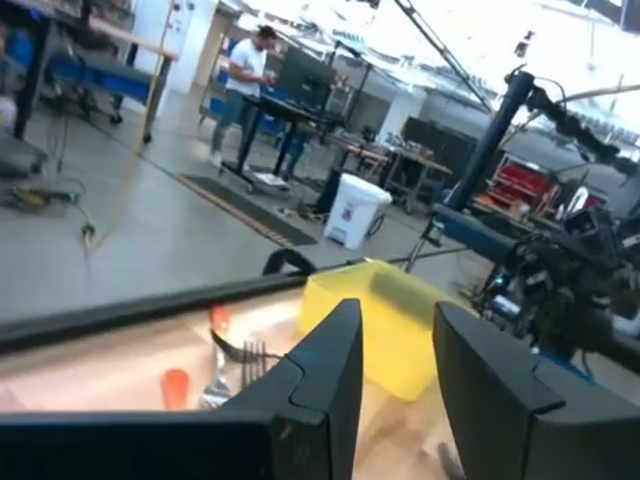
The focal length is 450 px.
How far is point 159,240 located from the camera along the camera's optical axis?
2.869 meters

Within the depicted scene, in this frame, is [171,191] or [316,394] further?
[171,191]

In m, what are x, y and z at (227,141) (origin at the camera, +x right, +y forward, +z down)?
(-1.127, 5.682, -1.220)

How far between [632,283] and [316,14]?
584.5 centimetres

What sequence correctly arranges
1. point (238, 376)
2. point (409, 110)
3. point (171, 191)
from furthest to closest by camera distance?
point (409, 110) > point (171, 191) > point (238, 376)

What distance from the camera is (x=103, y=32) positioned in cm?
372.7

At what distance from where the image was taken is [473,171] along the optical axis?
1150 mm

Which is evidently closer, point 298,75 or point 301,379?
point 301,379

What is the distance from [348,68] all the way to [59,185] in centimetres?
362.2

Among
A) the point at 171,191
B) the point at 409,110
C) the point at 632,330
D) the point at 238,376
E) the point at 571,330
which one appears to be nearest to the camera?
the point at 238,376

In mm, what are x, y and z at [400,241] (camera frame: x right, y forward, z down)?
(883, 4887, 15)

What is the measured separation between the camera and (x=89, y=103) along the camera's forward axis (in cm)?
495.2

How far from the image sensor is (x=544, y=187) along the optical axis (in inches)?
167.40

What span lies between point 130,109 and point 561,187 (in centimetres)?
488.2

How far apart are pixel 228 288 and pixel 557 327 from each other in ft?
1.551

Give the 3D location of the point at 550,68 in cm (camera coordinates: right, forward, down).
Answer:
(252.0, 470.7, -187.5)

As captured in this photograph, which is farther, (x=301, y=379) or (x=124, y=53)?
(x=124, y=53)

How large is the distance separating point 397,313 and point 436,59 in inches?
204.02

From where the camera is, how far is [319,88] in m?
4.690

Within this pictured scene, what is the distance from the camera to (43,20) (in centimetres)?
297.7

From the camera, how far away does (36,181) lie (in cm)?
299.9

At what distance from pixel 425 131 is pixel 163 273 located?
3830 millimetres

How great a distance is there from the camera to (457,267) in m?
3.972
